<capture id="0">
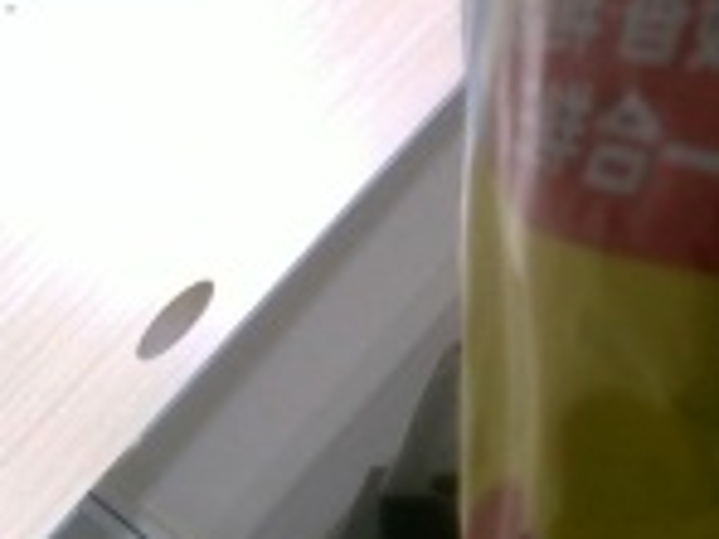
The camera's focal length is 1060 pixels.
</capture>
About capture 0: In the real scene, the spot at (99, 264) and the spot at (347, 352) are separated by 128 cm, point to point.
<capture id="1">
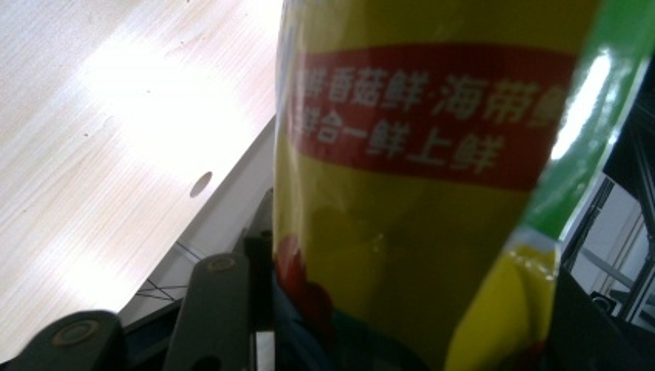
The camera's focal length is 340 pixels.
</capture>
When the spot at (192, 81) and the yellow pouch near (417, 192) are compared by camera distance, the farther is the spot at (192, 81).
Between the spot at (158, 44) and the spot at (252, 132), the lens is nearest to the spot at (158, 44).
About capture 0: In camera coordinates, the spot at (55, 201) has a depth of 38 cm.
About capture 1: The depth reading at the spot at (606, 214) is 173 cm.
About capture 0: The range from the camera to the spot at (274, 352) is 170 cm.
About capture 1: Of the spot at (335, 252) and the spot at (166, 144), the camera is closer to the spot at (335, 252).
